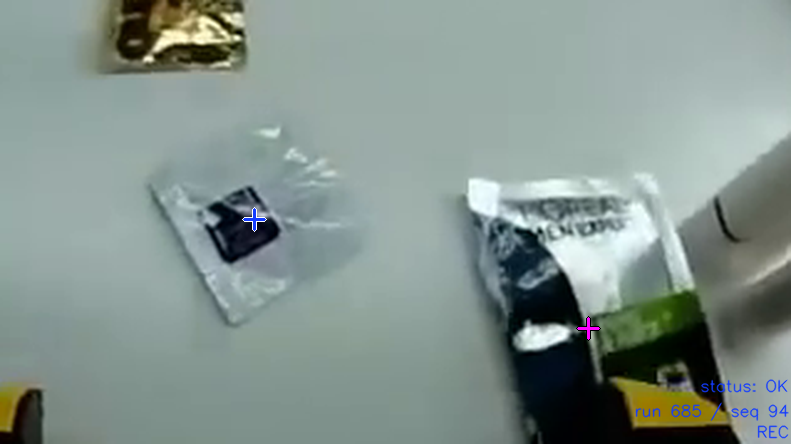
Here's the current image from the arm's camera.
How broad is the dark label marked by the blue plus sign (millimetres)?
23 millimetres
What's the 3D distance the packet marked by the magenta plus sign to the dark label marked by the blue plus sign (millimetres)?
138 millimetres
